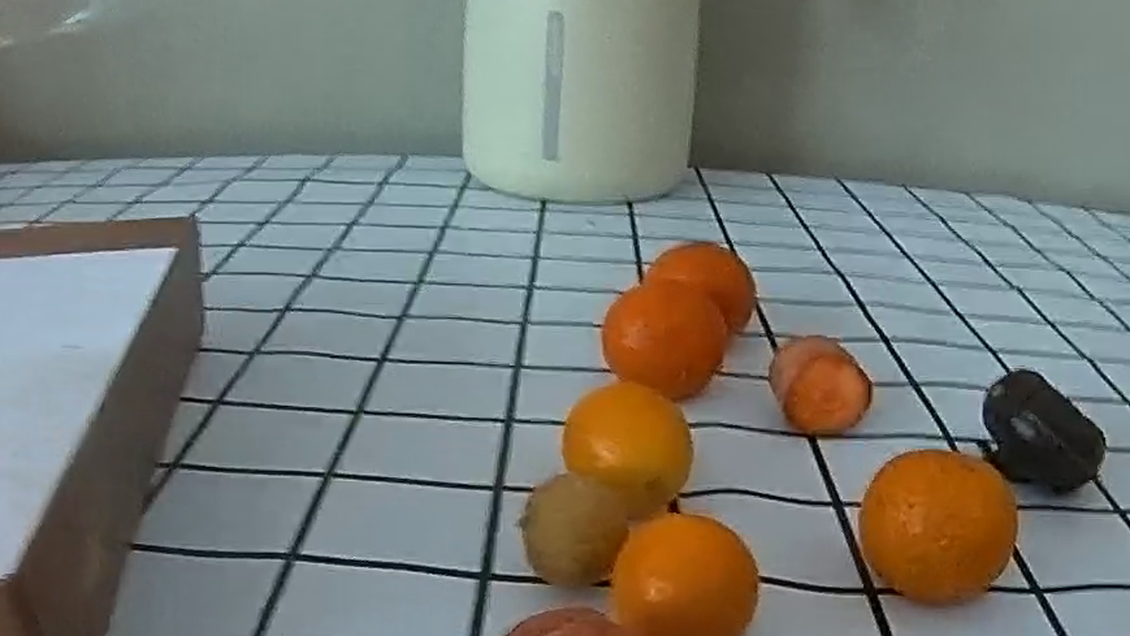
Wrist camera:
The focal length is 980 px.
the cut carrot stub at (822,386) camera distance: 29.2 centimeters
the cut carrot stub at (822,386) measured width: 2.9 centimeters
